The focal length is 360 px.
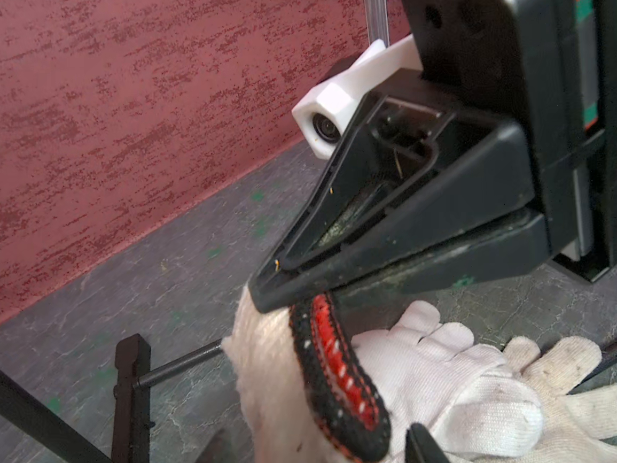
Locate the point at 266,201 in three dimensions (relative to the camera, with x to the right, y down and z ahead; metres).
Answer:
(-0.069, -0.047, 0.609)

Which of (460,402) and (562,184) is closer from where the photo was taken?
(562,184)

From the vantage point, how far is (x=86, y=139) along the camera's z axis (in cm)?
54.5

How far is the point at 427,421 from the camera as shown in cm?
24.6

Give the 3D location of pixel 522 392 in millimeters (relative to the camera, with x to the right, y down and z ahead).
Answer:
(151, 106, 246)

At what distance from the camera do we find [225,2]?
0.596 m

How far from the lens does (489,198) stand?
0.274 ft

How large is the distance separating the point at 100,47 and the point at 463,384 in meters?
0.588

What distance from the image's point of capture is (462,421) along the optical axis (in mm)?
232

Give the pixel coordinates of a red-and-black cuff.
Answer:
(337, 393)

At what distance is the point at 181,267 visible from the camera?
53.2 cm

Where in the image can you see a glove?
(267, 377)

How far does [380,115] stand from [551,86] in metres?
0.054

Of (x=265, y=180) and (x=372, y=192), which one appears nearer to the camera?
(x=372, y=192)

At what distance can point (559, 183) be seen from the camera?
0.278ft

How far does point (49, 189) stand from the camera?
1.769 ft

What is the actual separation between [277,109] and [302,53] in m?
0.112

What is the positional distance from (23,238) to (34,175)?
91 mm

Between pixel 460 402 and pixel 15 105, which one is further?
pixel 15 105
